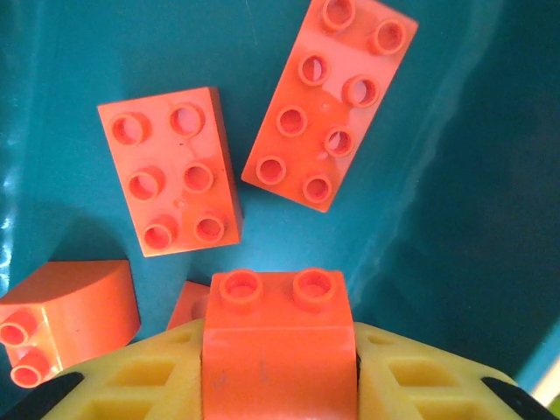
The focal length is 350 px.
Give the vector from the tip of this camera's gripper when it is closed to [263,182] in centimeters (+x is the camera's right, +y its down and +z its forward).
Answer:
(-0.5, -4.4, 1.5)

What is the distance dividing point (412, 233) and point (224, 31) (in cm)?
8.9

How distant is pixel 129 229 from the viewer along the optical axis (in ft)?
0.42

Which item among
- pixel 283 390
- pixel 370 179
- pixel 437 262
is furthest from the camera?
pixel 370 179

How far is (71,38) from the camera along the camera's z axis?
106 mm

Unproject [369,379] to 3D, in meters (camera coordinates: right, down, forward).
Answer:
(0.017, 0.031, 0.063)

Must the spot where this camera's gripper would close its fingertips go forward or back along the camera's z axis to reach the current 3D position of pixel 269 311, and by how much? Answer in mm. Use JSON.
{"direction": "back", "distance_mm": 21}

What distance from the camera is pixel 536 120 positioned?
8.2cm

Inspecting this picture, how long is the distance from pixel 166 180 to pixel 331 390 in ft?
0.23

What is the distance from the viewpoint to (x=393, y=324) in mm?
114

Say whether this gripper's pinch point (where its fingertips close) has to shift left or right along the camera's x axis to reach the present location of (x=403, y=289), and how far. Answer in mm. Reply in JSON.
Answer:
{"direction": "right", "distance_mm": 41}

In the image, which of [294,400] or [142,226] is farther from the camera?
[142,226]

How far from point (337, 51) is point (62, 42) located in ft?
0.28

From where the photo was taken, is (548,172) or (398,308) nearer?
(548,172)

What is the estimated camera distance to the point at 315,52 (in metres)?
0.10

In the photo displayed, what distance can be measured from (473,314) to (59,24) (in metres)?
0.14

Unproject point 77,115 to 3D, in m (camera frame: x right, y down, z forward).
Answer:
(-0.066, -0.032, 0.113)

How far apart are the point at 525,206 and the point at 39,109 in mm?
144

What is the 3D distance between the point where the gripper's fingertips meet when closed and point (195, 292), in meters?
0.05

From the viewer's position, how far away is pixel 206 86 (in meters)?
0.11

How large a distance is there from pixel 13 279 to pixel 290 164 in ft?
0.38

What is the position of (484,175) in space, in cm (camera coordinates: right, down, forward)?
(5.7, -1.0, 9.3)

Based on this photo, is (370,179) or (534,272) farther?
(370,179)

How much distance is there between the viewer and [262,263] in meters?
0.13

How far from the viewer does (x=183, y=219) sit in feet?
0.35

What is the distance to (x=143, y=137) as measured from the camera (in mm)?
96

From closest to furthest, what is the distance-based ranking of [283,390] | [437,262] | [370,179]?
[283,390] < [437,262] < [370,179]
